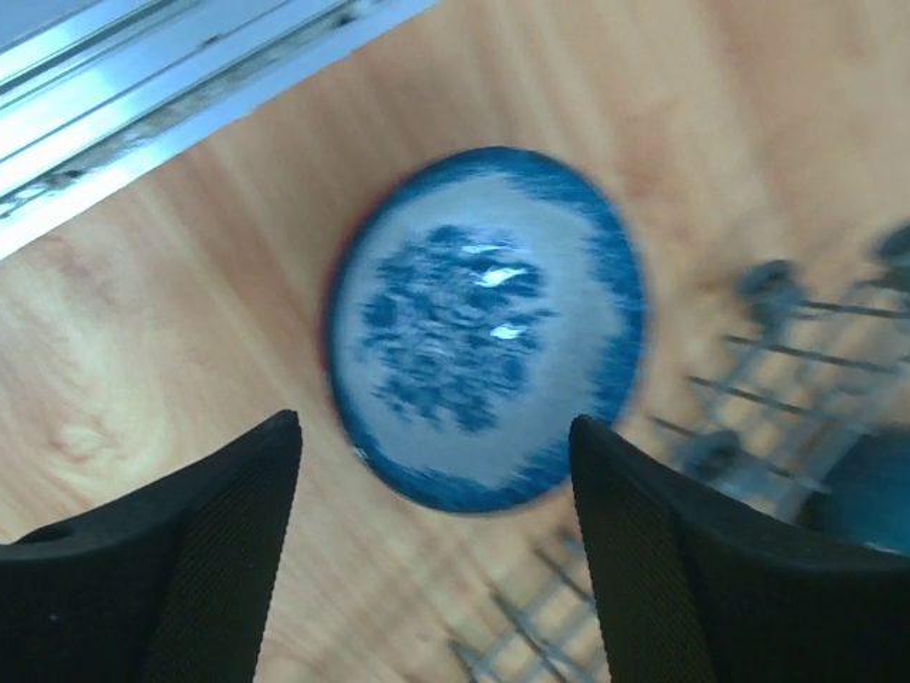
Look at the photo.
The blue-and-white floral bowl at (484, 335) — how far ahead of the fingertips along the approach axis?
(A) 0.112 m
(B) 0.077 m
B

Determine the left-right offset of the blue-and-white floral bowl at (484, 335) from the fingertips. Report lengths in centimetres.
Right by 1.9 cm

